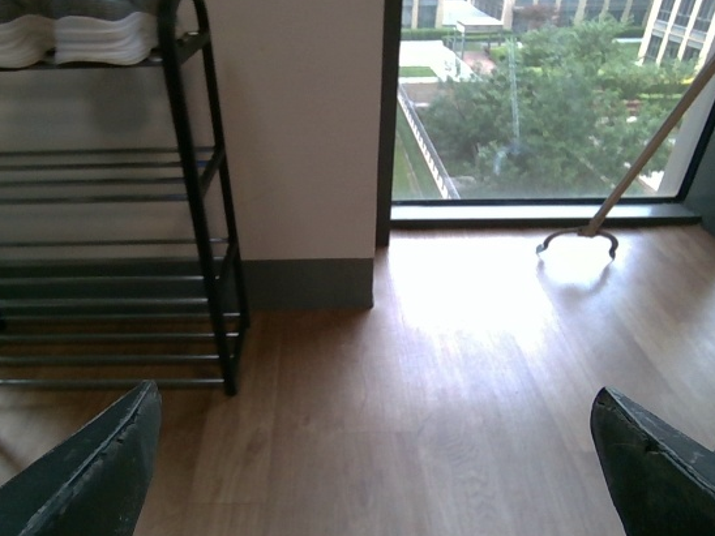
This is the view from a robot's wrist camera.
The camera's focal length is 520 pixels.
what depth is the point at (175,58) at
504 millimeters
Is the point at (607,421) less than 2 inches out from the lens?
No
